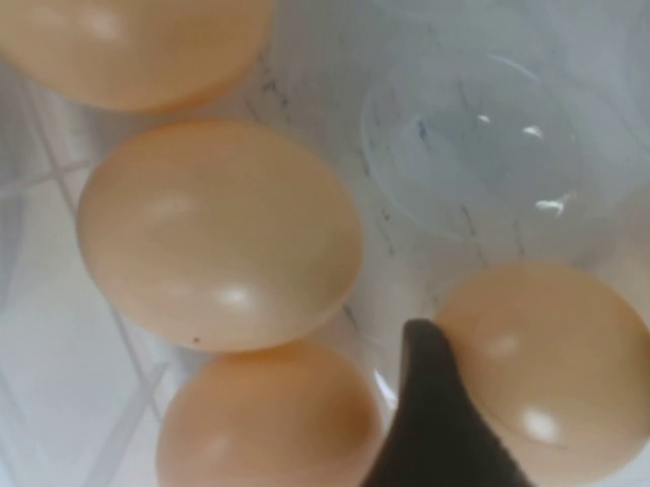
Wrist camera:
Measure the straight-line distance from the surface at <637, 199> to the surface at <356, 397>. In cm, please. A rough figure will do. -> 8
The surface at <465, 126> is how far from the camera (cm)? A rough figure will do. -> 15
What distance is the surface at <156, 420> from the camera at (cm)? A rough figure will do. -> 16
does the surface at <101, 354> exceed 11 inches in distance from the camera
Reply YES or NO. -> NO
